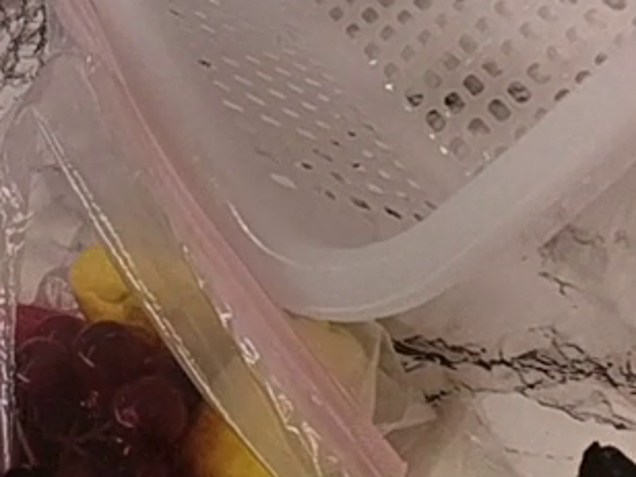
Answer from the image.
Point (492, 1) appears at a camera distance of 25.4 centimeters.
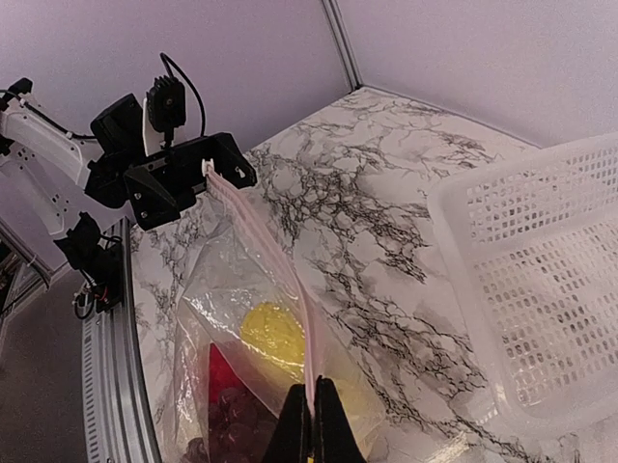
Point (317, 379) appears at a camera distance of 8.7 centimeters.
